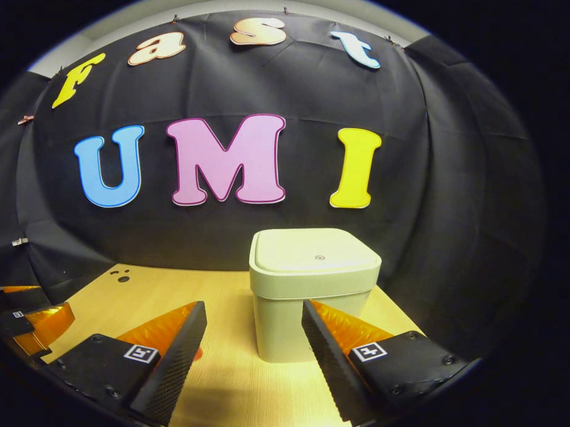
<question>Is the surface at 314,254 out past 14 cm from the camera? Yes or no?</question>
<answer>yes</answer>
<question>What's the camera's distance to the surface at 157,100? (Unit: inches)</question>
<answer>16.7 in</answer>
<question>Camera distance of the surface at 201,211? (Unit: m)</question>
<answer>0.588 m</answer>
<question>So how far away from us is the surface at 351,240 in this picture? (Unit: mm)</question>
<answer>355 mm</answer>
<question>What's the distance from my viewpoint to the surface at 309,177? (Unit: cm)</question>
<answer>60.3 cm</answer>
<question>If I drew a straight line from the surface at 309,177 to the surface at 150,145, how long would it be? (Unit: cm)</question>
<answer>51.1 cm</answer>
